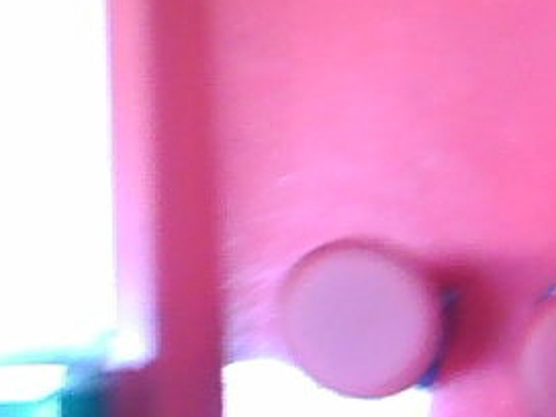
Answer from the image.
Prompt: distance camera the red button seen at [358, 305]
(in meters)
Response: About 0.223 meters

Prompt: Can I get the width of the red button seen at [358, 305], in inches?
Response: About 1.4 inches

